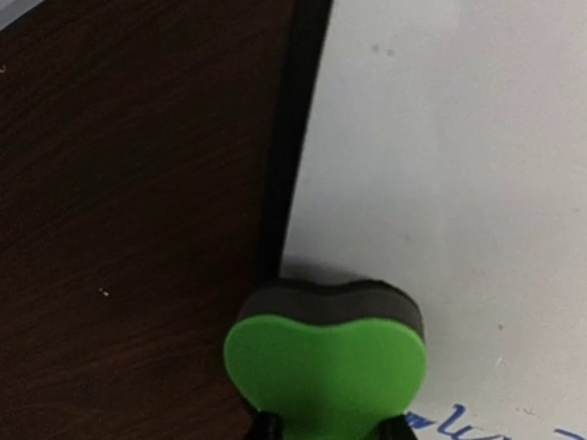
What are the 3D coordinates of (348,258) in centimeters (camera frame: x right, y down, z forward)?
(1.1, 0.8, 8.8)

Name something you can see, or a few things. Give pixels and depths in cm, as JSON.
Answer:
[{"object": "green eraser", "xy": [325, 364], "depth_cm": 7.7}]

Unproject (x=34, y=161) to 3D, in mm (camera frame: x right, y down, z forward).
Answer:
(-141, -30, 213)

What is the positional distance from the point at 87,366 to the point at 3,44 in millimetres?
203

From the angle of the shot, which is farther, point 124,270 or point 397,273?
point 124,270

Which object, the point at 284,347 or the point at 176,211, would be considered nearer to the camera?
the point at 284,347

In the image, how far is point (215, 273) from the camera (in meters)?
0.195

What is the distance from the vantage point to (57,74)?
217 mm

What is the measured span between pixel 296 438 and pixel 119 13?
228mm

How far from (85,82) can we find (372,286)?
201mm

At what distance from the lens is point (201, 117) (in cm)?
20.4

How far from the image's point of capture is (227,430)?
189mm

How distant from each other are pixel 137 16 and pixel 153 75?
40 mm

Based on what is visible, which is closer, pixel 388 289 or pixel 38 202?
pixel 388 289

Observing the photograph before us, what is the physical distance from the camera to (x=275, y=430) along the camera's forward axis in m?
0.083

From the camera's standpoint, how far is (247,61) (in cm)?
20.4

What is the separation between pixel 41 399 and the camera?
0.202 meters

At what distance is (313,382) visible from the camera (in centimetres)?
7.9
